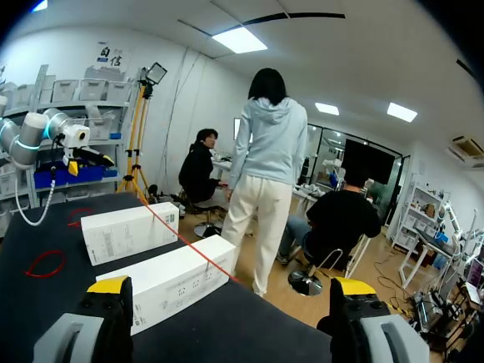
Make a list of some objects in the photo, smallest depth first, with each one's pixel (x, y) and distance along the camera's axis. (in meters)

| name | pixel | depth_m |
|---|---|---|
| white cardboard box | [164, 285] | 0.236 |
| white cardboard box | [108, 237] | 0.337 |
| white storage bin | [117, 91] | 1.243 |
| blue storage bin | [86, 173] | 1.313 |
| yellow tripod | [130, 181] | 1.758 |

